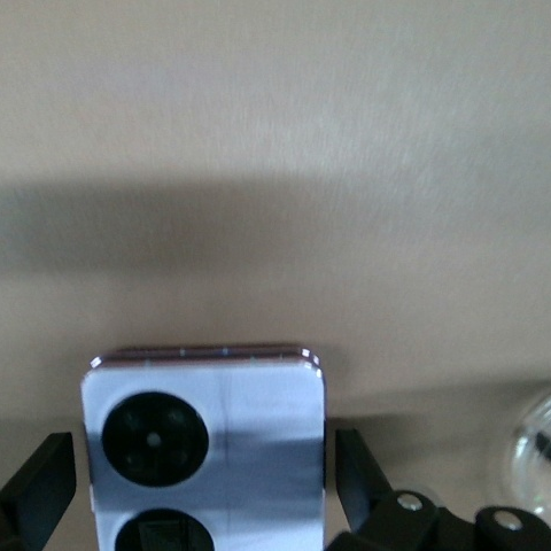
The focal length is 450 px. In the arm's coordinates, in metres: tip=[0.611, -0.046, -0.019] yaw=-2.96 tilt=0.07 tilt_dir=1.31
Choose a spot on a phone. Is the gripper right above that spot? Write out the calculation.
Phone: at (204, 435)
Where the gripper would land: (205, 439)
Error right in the picture ~ 0.002 m
Error up in the picture ~ 0.015 m
Picture right, in the arm's axes = (cos(yaw), sin(yaw)) = (cos(-2.96), sin(-2.96)) = (-0.984, -0.181)
Picture up, in the arm's axes = (-sin(yaw), cos(yaw)) = (0.181, -0.984)
Move = error right * picture right + error up * picture up = 0.002 * (-0.984, -0.181) + 0.015 * (0.181, -0.984) = (0.001, -0.015) m
Goal = tip + move = (0.611, -0.046) + (0.001, -0.015) = (0.612, -0.061) m
Length of the move = sqrt(0.001**2 + (-0.015)**2) = 0.015 m
Lined up (within 0.02 m)? 0.015 < 0.02, so yes
